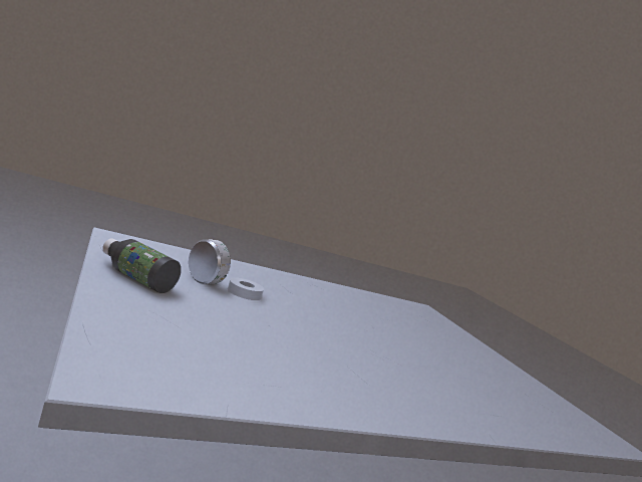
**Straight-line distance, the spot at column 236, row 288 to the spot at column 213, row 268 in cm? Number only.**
6.0

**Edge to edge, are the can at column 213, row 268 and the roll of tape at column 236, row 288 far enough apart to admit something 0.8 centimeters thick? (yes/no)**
yes

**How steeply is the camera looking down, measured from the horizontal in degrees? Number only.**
8

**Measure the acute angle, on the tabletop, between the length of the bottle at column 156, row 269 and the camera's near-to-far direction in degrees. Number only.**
66

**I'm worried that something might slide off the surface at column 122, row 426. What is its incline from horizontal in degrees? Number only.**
90

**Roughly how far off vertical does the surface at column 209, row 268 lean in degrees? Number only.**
0

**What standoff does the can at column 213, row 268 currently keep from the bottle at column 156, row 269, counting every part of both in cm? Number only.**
8.3

